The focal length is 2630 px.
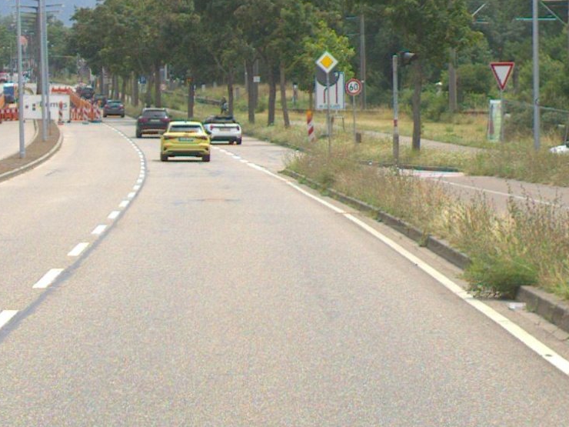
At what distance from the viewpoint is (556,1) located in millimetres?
65986

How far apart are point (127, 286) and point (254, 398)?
30.3 ft

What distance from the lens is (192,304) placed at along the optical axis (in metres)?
21.0

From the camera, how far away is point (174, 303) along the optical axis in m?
21.0

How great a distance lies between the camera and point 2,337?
1799 centimetres

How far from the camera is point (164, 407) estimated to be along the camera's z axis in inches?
538

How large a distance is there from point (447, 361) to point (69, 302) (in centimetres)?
545

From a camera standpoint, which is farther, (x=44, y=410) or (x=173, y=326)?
(x=173, y=326)

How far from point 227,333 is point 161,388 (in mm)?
3514

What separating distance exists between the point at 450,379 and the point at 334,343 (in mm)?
2445

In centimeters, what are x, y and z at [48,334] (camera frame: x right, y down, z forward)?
(-161, 82, 1794)

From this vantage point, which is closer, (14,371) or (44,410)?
(44,410)

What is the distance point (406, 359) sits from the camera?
647 inches

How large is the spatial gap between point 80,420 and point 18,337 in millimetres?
4671

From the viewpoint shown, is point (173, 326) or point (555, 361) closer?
point (555, 361)

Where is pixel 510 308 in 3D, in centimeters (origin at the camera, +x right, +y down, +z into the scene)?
(178, 74, 2080)

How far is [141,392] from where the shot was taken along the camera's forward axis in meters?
14.5

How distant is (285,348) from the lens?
17056 millimetres

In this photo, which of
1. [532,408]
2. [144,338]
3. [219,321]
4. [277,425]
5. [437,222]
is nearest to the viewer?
[277,425]

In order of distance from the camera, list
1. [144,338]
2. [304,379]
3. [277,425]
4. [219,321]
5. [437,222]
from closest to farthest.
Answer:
[277,425] < [304,379] < [144,338] < [219,321] < [437,222]

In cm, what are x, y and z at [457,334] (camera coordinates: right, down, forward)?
(120, 83, 1820)

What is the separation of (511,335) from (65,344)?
314cm

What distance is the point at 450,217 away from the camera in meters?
32.2
